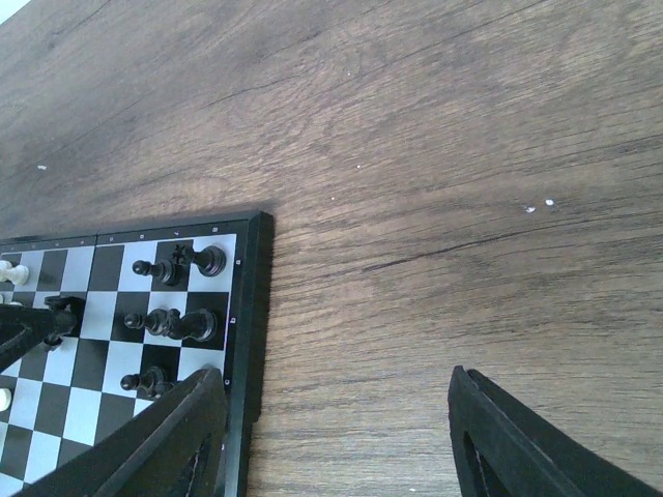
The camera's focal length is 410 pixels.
Operator: what in-plane offset gets the end effector aligned with the board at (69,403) in the wrist cam view
Robot: The offset is 17.4 cm to the left and 13.2 cm down.
Operator: Tell me the distance from the viewpoint to the board.
Robot: 26.3 cm.
